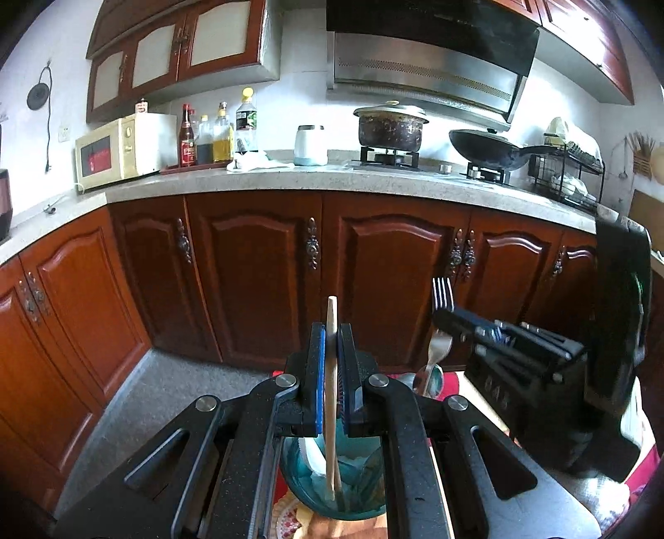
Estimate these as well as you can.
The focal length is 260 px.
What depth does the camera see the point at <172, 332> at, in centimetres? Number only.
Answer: 90.7
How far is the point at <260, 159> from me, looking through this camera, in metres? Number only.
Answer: 0.744
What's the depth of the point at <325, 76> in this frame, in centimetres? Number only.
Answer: 90.5
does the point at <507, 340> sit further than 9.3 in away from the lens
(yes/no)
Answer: No
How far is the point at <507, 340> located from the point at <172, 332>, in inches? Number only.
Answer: 43.8
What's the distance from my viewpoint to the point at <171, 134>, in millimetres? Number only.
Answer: 929
